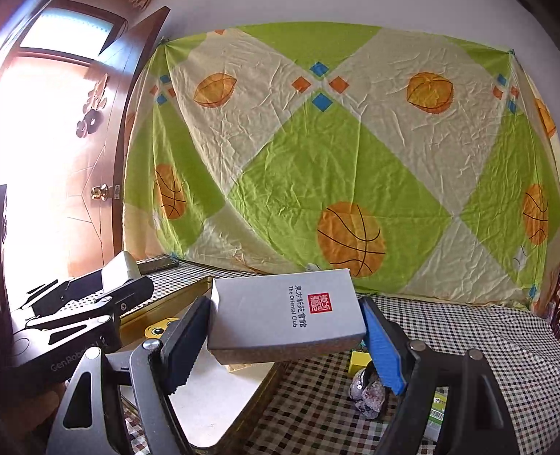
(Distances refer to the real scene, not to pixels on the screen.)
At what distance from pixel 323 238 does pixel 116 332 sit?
1.409 ft

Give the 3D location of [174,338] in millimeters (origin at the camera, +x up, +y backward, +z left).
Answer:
(-43, -73, 42)

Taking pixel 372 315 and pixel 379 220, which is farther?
pixel 379 220

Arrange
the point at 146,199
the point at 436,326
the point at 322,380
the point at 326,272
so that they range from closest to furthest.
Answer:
the point at 326,272
the point at 322,380
the point at 436,326
the point at 146,199

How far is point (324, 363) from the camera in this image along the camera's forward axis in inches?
9.85

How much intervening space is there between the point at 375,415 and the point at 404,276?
340mm

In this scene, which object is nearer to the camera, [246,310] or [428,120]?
[246,310]

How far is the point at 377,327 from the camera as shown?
0.082 meters

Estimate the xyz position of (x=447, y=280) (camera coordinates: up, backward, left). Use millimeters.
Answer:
(-114, -391, -379)

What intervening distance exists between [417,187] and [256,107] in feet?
1.350

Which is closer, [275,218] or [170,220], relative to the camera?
[275,218]

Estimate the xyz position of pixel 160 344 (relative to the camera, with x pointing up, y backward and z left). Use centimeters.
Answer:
(-4.4, -6.7, 4.6)

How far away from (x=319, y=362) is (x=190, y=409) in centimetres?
17.5

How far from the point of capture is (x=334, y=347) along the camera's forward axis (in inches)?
3.72

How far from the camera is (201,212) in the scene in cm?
57.7

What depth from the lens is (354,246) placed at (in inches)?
17.85

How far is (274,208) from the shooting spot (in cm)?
50.2

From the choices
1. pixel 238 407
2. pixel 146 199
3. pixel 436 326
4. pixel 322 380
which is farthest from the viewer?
pixel 146 199

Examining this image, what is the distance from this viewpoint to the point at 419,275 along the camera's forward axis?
0.413 metres

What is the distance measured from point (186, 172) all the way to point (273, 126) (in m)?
0.273

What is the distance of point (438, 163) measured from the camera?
0.380 metres

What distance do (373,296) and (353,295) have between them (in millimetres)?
426

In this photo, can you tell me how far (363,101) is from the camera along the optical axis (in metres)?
0.418
